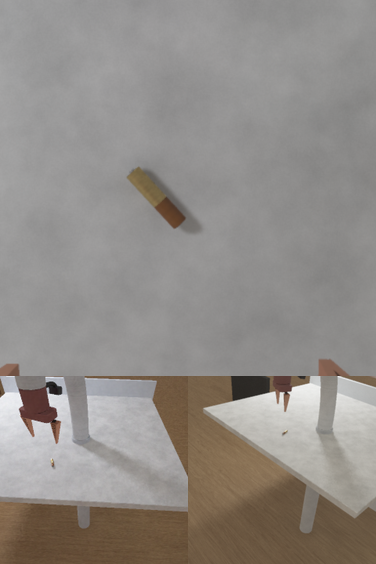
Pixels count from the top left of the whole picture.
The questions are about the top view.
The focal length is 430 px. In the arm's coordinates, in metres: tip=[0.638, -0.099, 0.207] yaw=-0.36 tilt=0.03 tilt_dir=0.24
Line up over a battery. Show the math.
Battery: at (156, 197)
Going straight down, the gripper lands at: (183, 247)
Gap right in the picture ≈ -0.016 m
Gap up in the picture ≈ 0.035 m
Picture right, in the arm's axes = (cos(yaw), sin(yaw)) = (cos(-0.36), sin(-0.36)) = (0.936, -0.352)
Picture up, in the arm's axes = (-sin(yaw), cos(yaw)) = (0.352, 0.936)
Move = gap right × picture right + gap up × picture up = -0.016 × (0.936, -0.352) + 0.035 × (0.352, 0.936) = (-0.003, 0.038) m
New position = tip + move = (0.638, -0.099) + (-0.003, 0.038) = (0.635, -0.061) m
Distance to move = √((-0.003)² + 0.038²) = 0.038 m
Lined up before the move (within 0.02 m)? 0.038 ≥ 0.02, so no
